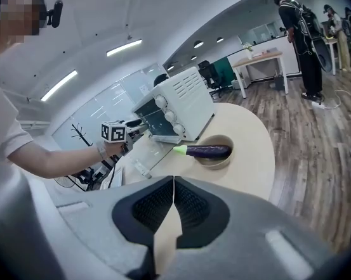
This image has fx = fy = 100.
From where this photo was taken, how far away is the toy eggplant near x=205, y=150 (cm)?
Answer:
25.9 cm
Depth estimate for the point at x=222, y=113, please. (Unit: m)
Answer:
0.459 m
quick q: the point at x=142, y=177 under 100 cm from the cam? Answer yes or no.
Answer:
yes
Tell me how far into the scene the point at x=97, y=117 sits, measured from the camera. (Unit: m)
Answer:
2.817 m
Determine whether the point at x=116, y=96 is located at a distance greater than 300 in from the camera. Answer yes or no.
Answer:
no
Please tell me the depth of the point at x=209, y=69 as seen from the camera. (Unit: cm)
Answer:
212.7 cm
